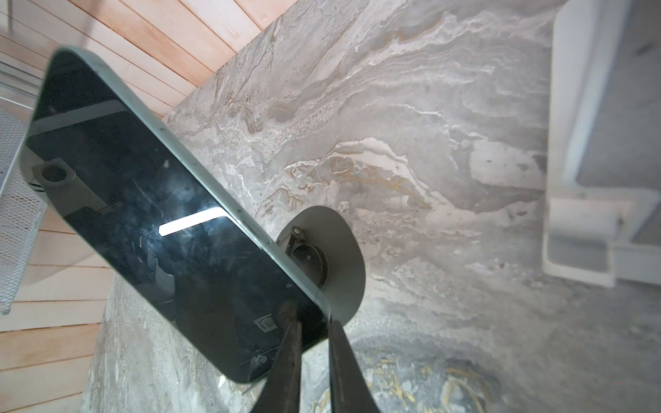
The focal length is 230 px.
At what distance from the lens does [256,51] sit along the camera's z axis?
0.983 ft

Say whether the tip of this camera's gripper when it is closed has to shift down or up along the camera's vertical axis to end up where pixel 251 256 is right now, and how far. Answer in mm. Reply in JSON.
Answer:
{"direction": "up", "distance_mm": 30}

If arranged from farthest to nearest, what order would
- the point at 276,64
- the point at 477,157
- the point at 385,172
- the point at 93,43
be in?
the point at 93,43, the point at 276,64, the point at 385,172, the point at 477,157

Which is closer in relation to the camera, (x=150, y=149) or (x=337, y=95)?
(x=150, y=149)

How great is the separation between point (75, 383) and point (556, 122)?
0.87m

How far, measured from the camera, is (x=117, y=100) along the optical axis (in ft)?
0.28

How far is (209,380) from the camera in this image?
0.21 m

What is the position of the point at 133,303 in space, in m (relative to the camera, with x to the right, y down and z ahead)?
(-0.305, 0.160, 0.390)

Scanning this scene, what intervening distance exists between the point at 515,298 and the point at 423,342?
4.4cm

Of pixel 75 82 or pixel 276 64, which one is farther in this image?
pixel 276 64

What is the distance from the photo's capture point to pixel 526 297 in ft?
0.31

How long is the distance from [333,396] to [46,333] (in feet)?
2.43

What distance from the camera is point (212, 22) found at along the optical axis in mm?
321

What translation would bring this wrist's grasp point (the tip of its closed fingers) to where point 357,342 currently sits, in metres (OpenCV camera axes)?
(0.027, 0.026, 0.040)

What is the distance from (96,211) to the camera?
0.327 feet

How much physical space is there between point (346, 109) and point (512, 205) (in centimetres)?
12.1

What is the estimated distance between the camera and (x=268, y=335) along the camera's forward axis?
0.332 ft

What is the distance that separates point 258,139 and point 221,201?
0.18 meters

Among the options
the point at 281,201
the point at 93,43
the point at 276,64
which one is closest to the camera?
the point at 281,201

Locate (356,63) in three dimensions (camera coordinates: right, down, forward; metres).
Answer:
(0.034, -0.105, 0.184)

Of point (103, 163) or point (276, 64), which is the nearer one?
point (103, 163)

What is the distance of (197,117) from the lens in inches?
15.28

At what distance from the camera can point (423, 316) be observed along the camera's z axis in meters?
0.12

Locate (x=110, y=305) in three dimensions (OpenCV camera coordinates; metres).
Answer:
(-0.422, 0.200, 0.479)

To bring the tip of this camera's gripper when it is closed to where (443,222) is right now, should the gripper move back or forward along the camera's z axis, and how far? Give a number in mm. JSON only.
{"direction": "forward", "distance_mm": 25}

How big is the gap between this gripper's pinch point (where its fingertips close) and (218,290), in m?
0.04

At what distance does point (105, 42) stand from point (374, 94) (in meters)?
0.47
